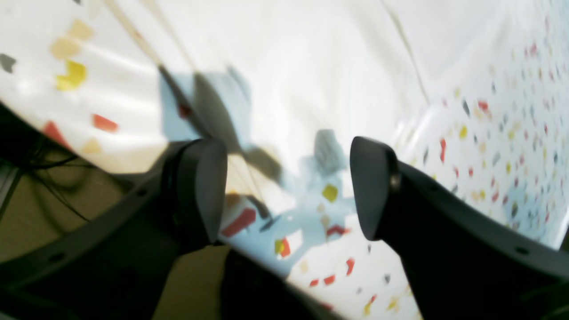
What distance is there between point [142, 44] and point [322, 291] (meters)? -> I'd say 0.180 m.
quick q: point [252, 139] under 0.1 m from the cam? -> No.
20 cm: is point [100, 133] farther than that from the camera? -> No.
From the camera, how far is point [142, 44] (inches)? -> The depth is 4.0 in.
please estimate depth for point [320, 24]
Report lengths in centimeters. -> Its depth is about 13.4 cm.
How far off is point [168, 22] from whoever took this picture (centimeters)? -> 10.2 cm or so.
